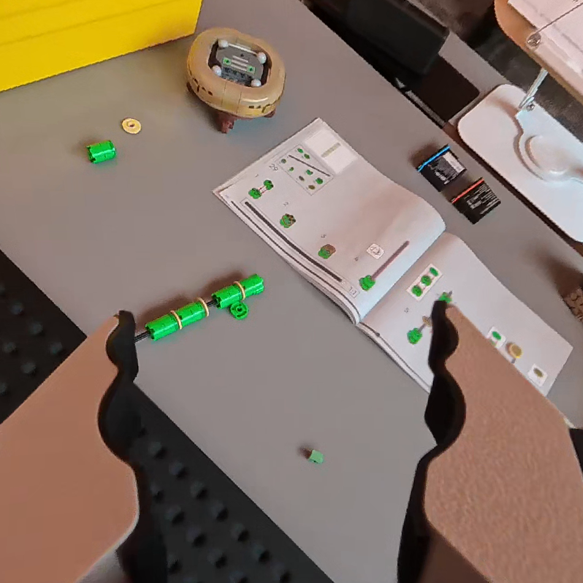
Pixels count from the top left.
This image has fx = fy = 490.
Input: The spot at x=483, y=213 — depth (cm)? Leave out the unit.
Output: 59.2
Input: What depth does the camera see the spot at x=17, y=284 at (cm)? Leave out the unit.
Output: 38.3
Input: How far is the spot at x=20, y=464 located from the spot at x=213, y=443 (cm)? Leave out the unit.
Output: 32.3
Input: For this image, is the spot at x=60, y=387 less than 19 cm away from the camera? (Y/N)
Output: Y
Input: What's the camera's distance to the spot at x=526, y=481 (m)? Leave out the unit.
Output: 0.076
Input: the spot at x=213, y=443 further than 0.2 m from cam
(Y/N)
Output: Y
